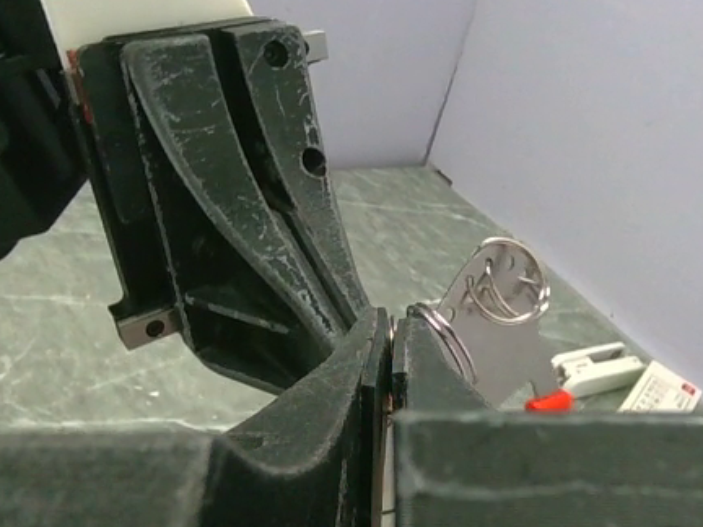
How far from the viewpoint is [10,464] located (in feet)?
0.116

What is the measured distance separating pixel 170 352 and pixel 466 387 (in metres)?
0.478

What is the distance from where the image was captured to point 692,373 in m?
0.670

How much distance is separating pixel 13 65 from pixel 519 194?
2.281 feet

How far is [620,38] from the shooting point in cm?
68.2

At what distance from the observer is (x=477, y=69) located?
34.48 inches

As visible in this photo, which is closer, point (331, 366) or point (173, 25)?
point (331, 366)

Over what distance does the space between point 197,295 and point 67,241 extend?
1.584 feet

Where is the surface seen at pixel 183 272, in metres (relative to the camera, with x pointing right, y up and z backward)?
(-0.051, -0.003, -0.200)

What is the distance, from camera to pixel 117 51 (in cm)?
17.7

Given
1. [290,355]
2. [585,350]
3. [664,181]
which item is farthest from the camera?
[664,181]

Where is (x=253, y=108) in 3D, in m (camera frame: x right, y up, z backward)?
(-0.028, 0.044, -0.184)

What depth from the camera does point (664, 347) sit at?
0.694m

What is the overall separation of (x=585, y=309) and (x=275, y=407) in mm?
704

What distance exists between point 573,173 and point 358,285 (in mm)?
657

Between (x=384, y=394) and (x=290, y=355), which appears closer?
(x=384, y=394)

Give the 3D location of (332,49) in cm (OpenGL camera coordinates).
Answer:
(-2.2, 26.6, -79.6)

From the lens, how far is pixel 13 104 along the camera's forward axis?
25.9 centimetres

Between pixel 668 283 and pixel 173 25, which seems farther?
pixel 668 283

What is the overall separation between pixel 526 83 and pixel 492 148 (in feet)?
0.342

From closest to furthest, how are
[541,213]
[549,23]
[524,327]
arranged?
[524,327], [549,23], [541,213]

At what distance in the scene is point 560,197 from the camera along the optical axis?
788 millimetres

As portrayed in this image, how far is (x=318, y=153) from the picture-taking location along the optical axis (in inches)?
7.56
